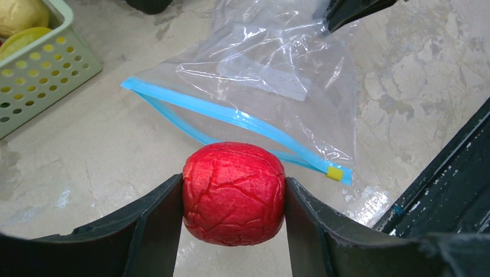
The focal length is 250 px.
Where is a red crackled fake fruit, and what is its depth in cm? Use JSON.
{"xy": [233, 191], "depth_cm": 12.8}
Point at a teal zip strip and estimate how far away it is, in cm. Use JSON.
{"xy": [233, 116], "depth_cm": 22.5}
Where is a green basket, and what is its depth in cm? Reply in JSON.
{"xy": [55, 64], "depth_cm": 27.5}
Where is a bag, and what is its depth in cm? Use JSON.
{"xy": [258, 88], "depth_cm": 32.8}
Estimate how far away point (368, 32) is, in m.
0.368
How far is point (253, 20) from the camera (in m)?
0.366
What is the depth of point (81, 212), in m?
0.269
